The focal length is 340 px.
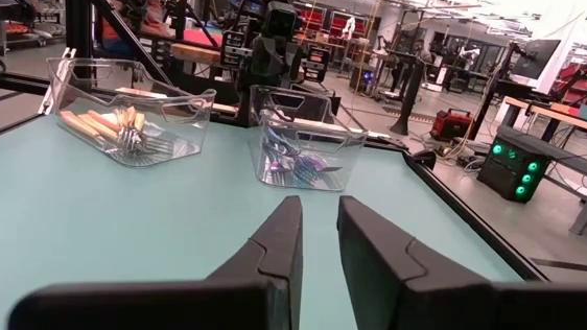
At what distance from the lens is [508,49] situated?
359.2 cm

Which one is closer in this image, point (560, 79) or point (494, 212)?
point (494, 212)

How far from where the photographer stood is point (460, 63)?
15.567 feet

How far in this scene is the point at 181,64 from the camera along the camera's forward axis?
6.682 ft

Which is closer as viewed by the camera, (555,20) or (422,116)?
(555,20)

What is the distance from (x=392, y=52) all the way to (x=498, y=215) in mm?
2832

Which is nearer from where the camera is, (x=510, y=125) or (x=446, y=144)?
(x=510, y=125)

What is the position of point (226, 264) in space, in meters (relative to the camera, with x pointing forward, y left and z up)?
(0.065, 0.013, -0.019)

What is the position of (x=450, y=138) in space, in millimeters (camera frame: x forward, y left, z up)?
(4255, -1935, 331)

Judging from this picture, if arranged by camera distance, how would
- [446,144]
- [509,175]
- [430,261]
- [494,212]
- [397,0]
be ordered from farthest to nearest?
[397,0]
[446,144]
[509,175]
[494,212]
[430,261]

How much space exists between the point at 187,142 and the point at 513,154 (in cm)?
339.9

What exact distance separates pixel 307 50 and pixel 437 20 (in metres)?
4.84

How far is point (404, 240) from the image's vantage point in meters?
0.07

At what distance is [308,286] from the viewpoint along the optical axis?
1.117 ft

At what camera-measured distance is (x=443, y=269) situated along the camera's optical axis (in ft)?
0.21

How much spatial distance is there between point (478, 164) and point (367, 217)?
4.08m

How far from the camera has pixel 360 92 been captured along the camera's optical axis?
5132 mm

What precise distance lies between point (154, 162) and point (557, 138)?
429.6 cm

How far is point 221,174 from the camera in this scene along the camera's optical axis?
523mm

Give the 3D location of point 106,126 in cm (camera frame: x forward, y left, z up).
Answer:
(57.0, 32.2, 6.6)

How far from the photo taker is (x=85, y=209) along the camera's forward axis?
0.37 m

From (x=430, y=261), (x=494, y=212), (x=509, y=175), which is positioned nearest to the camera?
(x=430, y=261)

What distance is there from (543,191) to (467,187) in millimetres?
987
